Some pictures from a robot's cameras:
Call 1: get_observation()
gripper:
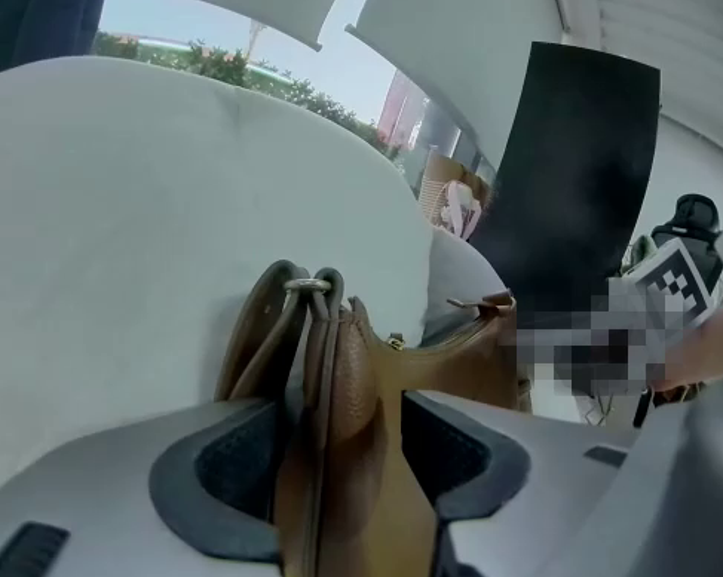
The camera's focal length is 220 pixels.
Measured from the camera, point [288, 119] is 13.4 cm away.
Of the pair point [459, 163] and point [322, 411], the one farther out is point [459, 163].
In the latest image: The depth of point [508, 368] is 19.9 cm.
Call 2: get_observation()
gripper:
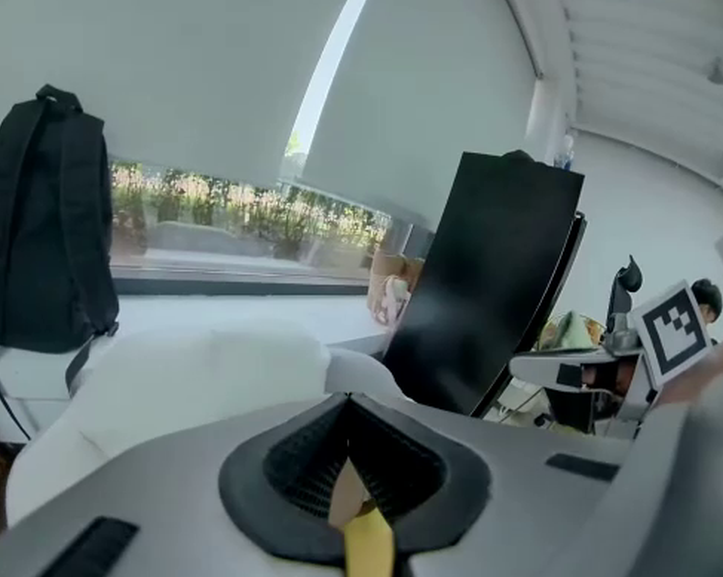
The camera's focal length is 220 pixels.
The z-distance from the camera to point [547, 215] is 47.1 cm.
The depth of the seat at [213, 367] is 31.5 cm.
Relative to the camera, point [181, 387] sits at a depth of 26.8 cm.
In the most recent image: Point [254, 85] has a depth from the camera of 40.2 cm.
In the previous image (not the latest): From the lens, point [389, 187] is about 20.6 cm away.
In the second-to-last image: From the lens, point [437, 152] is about 62.3 cm away.
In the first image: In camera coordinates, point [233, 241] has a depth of 10.7 cm.
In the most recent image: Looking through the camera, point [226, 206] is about 72.3 cm away.
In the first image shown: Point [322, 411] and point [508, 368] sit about 20.0 cm from each other.
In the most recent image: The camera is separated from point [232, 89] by 37.7 cm.
